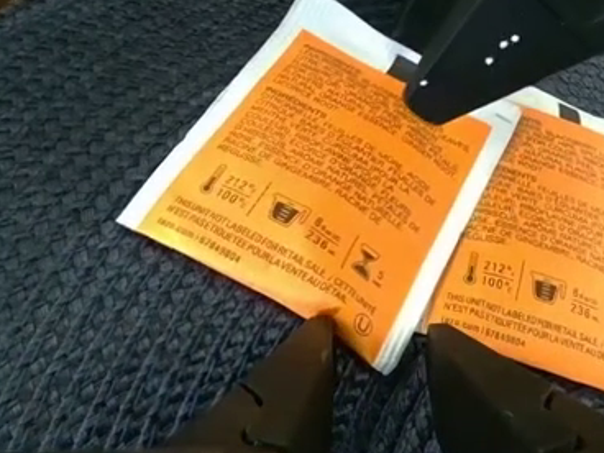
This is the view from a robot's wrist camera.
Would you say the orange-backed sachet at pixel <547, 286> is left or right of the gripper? The answer is right.
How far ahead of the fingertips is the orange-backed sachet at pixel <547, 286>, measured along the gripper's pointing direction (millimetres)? Something like 5 mm.
